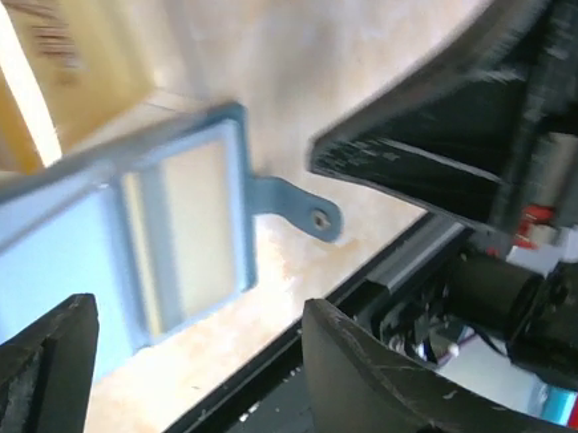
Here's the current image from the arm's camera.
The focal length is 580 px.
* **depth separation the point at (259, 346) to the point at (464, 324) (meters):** 0.14
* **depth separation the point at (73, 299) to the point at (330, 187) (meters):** 0.22
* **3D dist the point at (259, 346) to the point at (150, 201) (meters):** 0.15
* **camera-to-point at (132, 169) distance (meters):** 0.23
